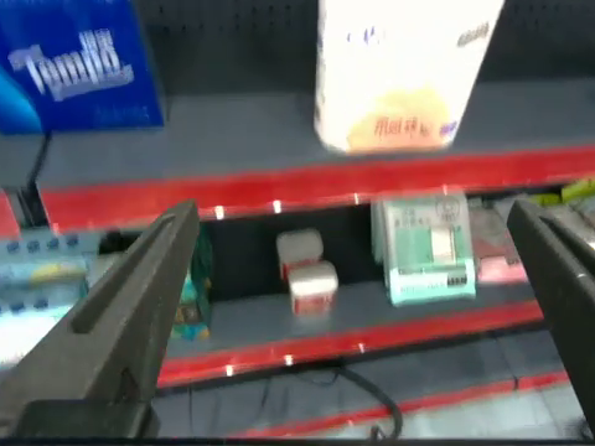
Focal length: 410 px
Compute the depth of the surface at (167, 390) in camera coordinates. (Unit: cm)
98.6 cm
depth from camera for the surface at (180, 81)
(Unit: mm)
511 mm
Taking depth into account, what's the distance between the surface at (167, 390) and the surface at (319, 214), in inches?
22.1 in
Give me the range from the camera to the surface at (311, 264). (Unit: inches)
28.7 in
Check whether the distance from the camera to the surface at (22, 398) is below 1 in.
no
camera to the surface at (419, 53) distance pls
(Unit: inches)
13.6 in
